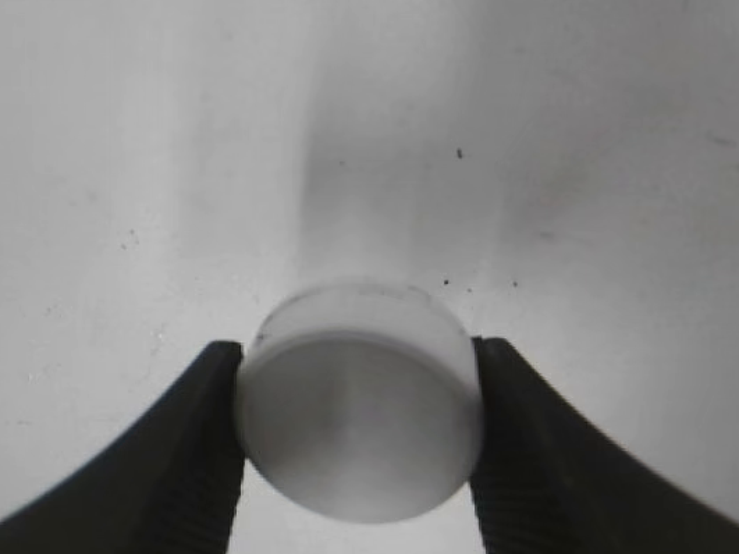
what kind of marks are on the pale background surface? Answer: Small dark specks and faint smudges
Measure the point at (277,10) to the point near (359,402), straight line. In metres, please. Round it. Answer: 0.08
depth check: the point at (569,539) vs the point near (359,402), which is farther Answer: point near (359,402)
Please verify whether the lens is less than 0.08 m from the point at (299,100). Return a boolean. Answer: False
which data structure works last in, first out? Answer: A stack
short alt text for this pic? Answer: Gripper holding a rounded pale grey object
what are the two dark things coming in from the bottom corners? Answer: They look like the fingers of the gripper.
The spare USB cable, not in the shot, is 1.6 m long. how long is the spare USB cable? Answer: The spare USB cable is 1.6 m long.
